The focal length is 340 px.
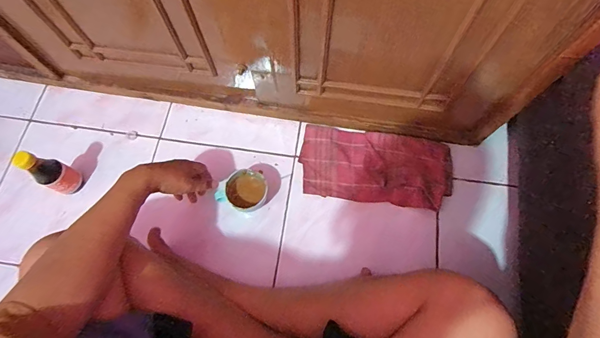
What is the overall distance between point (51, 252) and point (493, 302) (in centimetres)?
56.5

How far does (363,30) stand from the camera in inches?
20.28

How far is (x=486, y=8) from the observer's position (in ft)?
1.417

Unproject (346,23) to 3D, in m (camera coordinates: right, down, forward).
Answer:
(0.069, -0.215, 0.505)

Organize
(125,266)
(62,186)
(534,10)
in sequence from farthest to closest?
(62,186) → (125,266) → (534,10)

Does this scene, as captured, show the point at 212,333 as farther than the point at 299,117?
No

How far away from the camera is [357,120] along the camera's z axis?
2.498 feet

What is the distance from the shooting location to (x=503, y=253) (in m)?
0.671

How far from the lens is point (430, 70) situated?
55.4 centimetres

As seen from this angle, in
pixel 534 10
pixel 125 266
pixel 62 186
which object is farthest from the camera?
pixel 62 186

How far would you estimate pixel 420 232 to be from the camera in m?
0.678

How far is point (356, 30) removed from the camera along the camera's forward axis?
51.7 cm

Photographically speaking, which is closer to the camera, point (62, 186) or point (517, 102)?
point (517, 102)

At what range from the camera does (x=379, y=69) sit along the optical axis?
1.919 ft

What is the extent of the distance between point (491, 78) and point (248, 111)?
48.9 centimetres

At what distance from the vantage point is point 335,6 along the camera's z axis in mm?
473

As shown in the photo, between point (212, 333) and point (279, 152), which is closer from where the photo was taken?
point (212, 333)

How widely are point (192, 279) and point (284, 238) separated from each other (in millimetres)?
200

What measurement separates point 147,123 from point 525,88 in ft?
2.507

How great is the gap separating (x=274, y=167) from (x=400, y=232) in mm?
294

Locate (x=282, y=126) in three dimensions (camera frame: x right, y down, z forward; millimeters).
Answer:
(-39, -97, 775)

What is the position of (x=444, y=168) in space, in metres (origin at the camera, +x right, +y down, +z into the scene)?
(0.296, 0.000, 0.703)

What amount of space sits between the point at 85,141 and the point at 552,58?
926mm
